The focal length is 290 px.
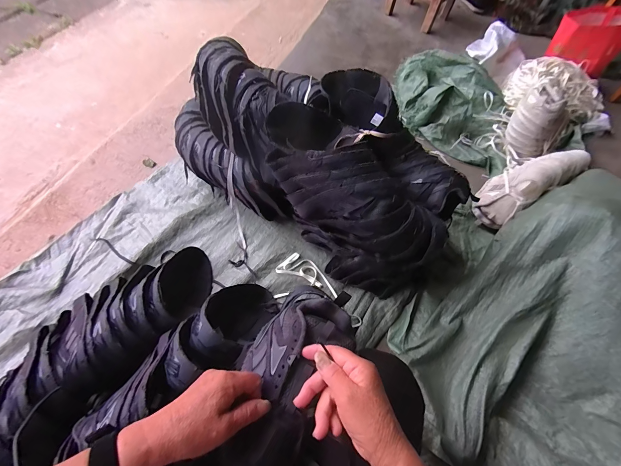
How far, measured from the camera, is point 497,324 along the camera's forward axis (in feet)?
2.33

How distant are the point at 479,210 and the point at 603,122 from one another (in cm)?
93.7

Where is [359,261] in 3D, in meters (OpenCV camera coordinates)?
(0.130, 0.076, 0.765)

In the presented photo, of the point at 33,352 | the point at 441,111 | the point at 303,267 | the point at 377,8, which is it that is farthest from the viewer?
the point at 377,8

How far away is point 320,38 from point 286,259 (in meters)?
1.35

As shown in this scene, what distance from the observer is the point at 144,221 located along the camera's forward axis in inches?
34.41

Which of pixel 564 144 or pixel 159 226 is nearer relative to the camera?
pixel 159 226

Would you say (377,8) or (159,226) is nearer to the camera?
(159,226)

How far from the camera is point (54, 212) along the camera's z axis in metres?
0.90

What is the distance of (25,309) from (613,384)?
1.42m

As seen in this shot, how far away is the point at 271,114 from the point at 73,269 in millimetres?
699

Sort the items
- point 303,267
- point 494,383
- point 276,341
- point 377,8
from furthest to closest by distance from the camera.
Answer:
point 377,8 > point 303,267 > point 494,383 > point 276,341

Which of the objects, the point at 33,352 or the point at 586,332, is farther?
the point at 586,332

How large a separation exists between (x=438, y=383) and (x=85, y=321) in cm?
80.7

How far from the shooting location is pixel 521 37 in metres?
1.86

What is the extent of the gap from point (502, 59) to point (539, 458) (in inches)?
67.60

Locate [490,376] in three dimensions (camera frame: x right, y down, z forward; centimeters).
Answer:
(41.1, 32.8, 65.8)

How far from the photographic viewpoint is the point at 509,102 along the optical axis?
1.34 meters

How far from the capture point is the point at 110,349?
1.960 ft

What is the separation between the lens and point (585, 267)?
699 mm

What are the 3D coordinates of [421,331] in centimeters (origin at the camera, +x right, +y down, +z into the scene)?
(30.4, 27.0, 79.0)

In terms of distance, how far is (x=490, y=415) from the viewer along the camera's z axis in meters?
0.65

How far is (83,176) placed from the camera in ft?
3.17
